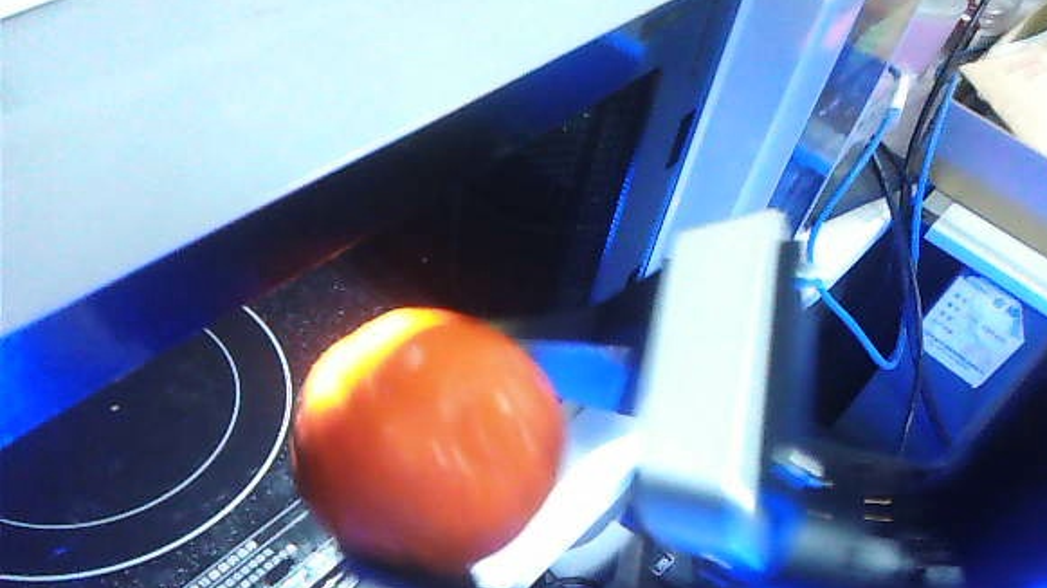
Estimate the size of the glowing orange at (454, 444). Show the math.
Real span ≈ 7.3 cm
Opposite edges: (298, 408), (558, 468)
Span in pixels = √((558 − 298)² + (468 − 408)²) = 267 px
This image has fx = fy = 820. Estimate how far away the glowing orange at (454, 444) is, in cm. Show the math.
Distance = focal length × real span / span in pixels = 820 × 7.3 / 267 = 22.4 cm
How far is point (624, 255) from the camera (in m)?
0.332
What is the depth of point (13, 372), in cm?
12.2
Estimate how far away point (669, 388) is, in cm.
15.0
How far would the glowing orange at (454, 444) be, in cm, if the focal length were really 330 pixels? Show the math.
Distance = focal length × real span / span in pixels = 330 × 7.3 / 267 = 9.0 cm
